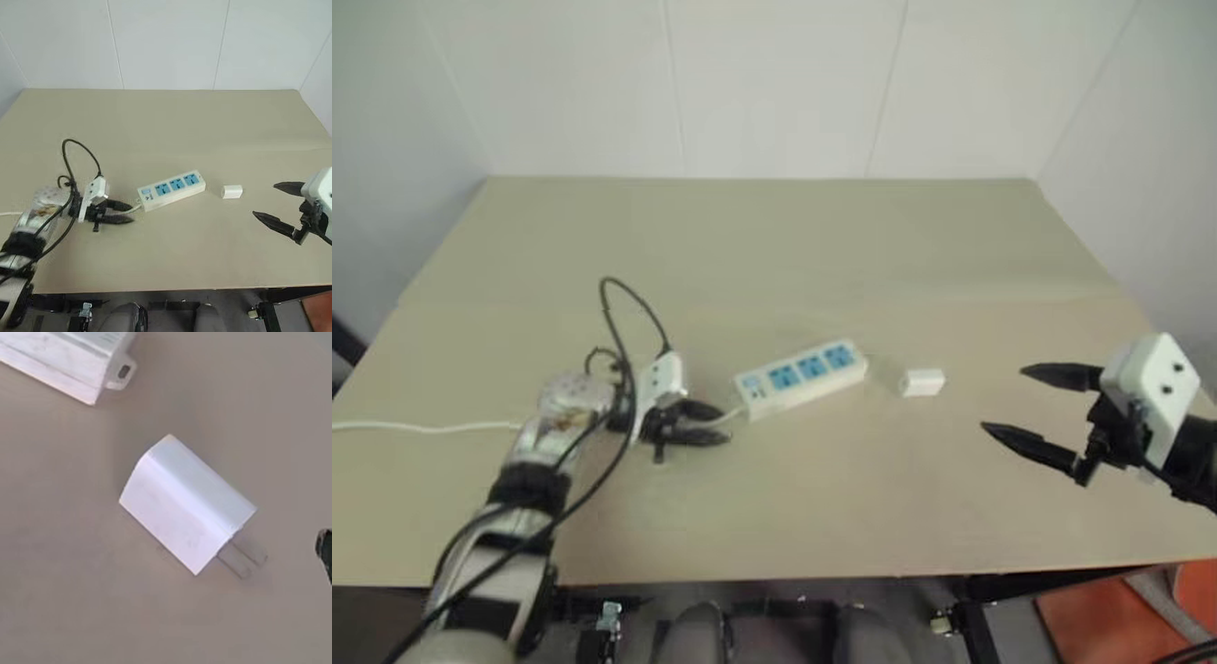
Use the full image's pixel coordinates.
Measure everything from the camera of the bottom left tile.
the white charger at pixel <182, 503> depth value (m): 0.249
sensor-to-surface at <329, 537> distance (m): 0.106
sensor-to-surface at <253, 377> distance (m): 0.336
